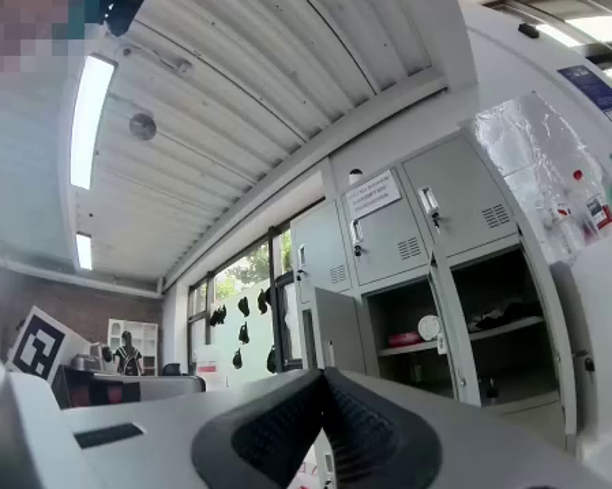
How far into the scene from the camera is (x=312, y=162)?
71.19 inches

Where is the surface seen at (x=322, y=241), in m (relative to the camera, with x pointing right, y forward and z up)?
(0.072, 0.905, 0.013)

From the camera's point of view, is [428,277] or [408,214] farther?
[408,214]

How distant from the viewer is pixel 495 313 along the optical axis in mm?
479

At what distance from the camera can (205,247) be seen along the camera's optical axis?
287.2 cm

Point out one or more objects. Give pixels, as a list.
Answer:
- strip light (90,100)

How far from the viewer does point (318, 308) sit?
1.686ft

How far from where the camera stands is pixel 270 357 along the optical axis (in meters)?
1.964

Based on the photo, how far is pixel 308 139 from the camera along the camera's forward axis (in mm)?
1818

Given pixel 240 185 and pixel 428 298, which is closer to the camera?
pixel 428 298

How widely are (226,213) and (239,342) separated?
1634mm

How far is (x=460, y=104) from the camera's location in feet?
3.457

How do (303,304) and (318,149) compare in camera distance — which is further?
(318,149)

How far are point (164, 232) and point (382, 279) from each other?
314.5 cm

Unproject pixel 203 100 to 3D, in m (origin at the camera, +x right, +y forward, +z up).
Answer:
(-0.797, 1.370, 1.116)

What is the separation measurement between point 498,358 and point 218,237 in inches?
117.38

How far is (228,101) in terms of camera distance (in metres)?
1.423

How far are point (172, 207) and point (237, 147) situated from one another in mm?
1225
